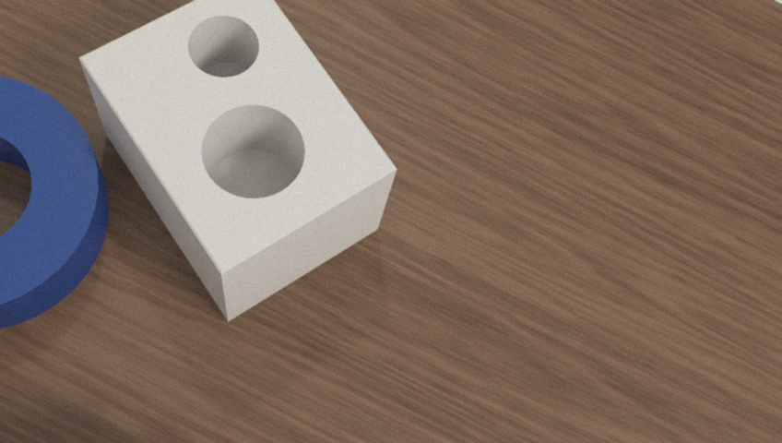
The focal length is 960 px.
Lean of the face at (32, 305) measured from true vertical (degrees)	0 deg
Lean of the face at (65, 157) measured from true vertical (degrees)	90 deg
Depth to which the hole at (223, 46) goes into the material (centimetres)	2.3 cm
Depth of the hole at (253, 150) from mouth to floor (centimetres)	2.6 cm
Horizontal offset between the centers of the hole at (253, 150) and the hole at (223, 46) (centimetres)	2.9 cm
